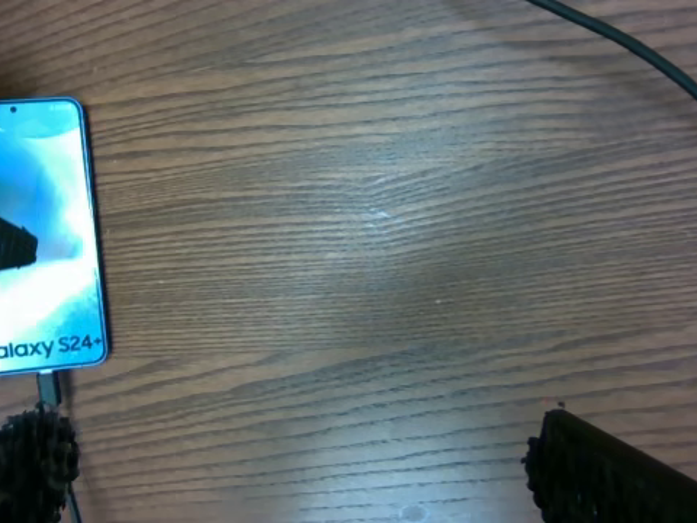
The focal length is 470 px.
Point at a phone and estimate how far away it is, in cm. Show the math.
Position in the image: (16, 138)
Opposite edges: (13, 100), (41, 371)
Size in the image = √((41 - 13)² + (371 - 100)²) = 272 px
True size ≈ 16.1 cm
Depth = focal length × true size / size in the image = 470 × 16.1 / 272 = 27.8 cm
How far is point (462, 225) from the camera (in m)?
0.24
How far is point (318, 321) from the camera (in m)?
0.26
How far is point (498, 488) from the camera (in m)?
0.25
